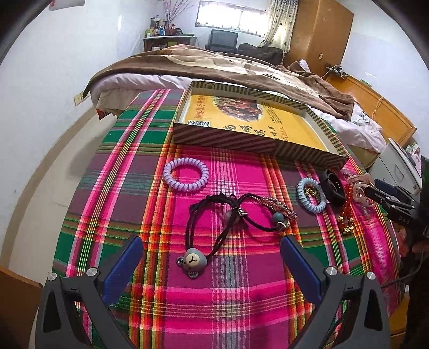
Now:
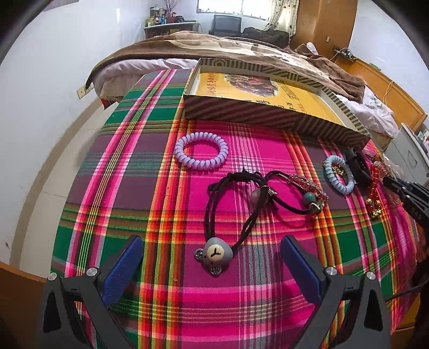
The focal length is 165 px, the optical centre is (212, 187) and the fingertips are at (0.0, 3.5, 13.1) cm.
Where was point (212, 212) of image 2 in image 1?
[191, 228]
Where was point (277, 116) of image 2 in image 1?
[257, 142]
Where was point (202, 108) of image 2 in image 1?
[189, 135]
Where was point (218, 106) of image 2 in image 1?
[203, 134]
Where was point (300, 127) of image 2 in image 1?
[278, 152]
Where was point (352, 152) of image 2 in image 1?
[325, 174]
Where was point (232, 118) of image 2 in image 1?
[215, 144]
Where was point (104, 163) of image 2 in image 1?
[102, 180]
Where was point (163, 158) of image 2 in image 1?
[153, 180]
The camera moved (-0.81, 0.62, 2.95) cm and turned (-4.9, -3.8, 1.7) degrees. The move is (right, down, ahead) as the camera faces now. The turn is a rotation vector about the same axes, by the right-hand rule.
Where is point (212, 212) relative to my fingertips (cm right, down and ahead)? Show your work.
Match in image 1: (191, 228)
Lens distortion: small
Without the rotation = (191, 228) rotated by (4.9, 3.8, -1.7) degrees = (203, 214)
Parallax in x = 203 - 212 = -9 px, too small to triangulate
Depth by eye ≈ 12.6 cm
Right of the camera = (x - centre x) × depth / focal length = (212 - 212) × 12.6 / 165 = 0.0 cm
Down from the camera = (y - centre y) × depth / focal length = (212 - 187) × 12.6 / 165 = 1.9 cm
From the fingertips = (right, down, depth) - fingertips = (0.0, 1.9, 12.6) - (0.0, 3.5, 13.1) = (0.0, -1.6, -0.5) cm
If I closed now, would that point be between the fingertips? maybe
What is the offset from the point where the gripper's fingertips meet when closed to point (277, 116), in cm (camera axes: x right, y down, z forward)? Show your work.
Match in image 1: (257, 142)
Lens distortion: too large to triangulate
Depth by eye ≈ 18.4 cm
Right of the camera ≈ 8.3 cm
Down from the camera ≈ -9.1 cm
From the fingertips = (right, down, depth) - fingertips = (8.3, -9.1, 18.4) - (0.0, 3.5, 13.1) = (8.3, -12.6, 5.3) cm
If I closed now, would that point be between the fingertips? no
